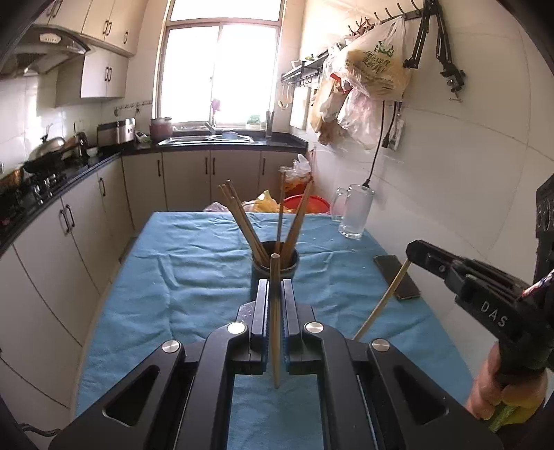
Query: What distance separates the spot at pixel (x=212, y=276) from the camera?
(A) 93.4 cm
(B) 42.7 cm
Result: (B) 42.7 cm
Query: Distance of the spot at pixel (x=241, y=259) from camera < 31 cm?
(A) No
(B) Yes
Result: (A) No
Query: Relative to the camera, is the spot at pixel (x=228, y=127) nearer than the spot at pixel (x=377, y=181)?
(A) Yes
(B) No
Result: (B) No
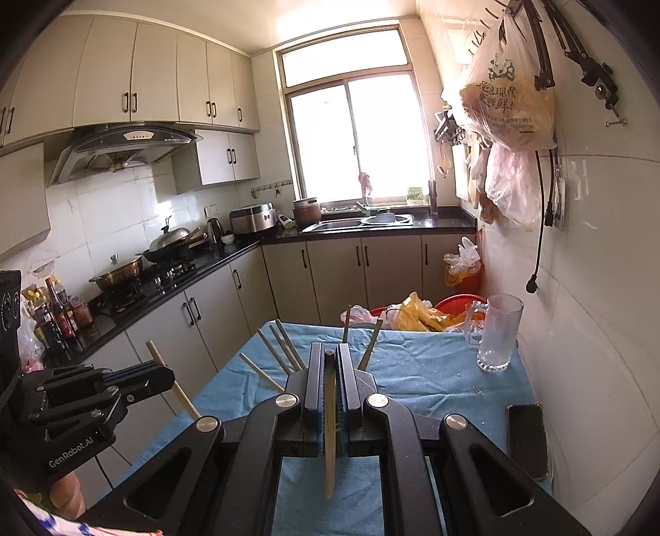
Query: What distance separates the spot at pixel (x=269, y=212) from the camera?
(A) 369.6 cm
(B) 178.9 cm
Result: (B) 178.9 cm
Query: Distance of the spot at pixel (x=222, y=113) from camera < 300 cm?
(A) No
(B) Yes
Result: (B) Yes
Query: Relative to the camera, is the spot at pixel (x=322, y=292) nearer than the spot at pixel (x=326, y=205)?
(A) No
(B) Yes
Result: (B) Yes
